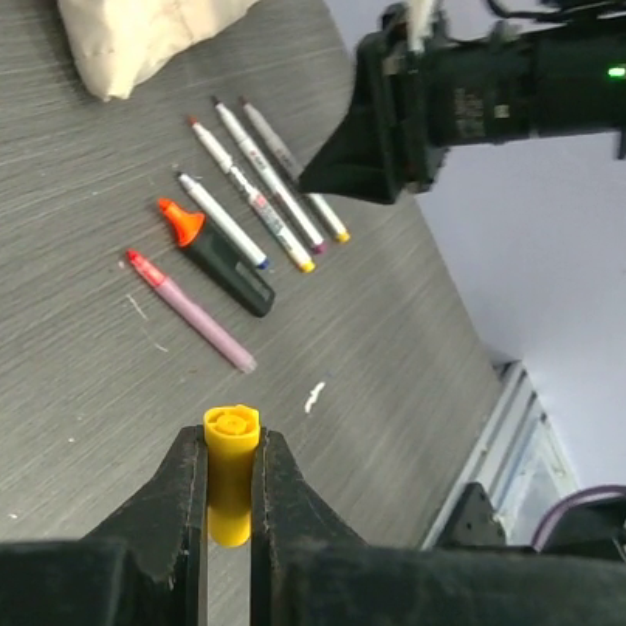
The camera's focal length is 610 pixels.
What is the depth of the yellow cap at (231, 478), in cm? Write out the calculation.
Real size ≈ 3.1 cm
Opposite edges: (231, 406), (231, 546)
Size in pixels = 546 - 406 = 140 px
Distance = focal length * real size / size in pixels = 610 * 3.1 / 140 = 13.5 cm
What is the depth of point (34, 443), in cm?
27.9
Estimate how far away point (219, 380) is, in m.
0.37
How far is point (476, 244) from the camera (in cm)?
65.5
